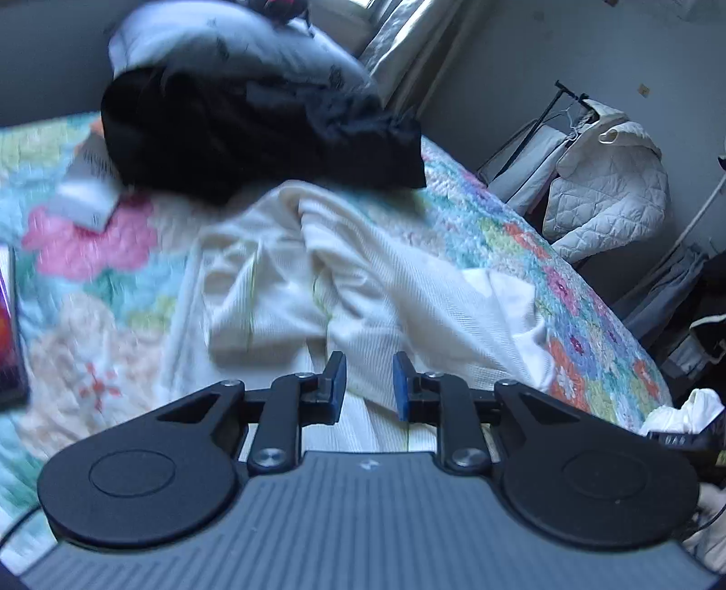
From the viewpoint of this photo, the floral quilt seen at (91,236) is 0.26 m away.
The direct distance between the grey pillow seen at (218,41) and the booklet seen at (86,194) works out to 0.42 m.
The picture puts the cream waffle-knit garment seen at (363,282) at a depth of 0.31 m.
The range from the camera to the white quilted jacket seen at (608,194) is 1.04 m.
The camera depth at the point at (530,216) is 1.29 m.
